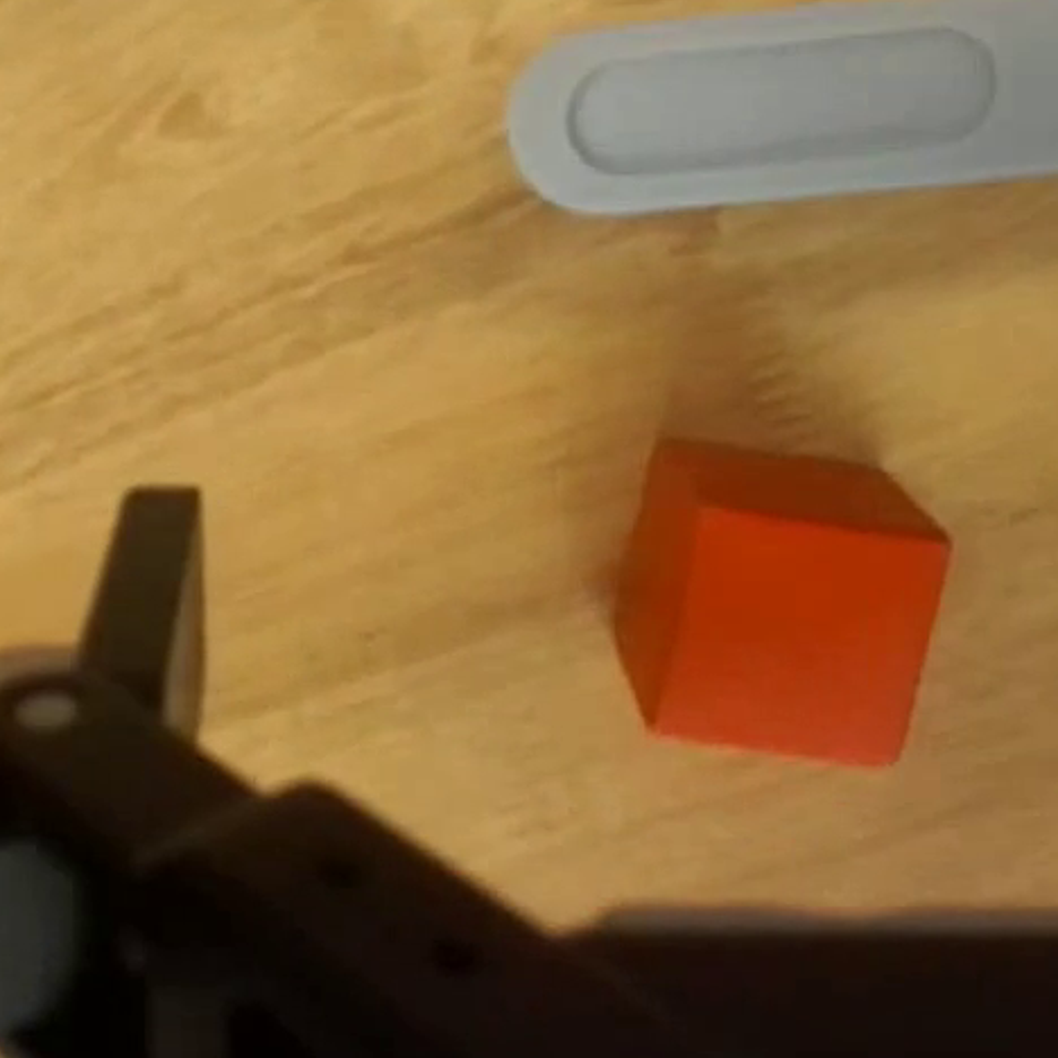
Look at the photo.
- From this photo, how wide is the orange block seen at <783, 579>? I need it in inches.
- 1.6in.
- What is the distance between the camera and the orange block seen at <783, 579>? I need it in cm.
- 20.5cm.
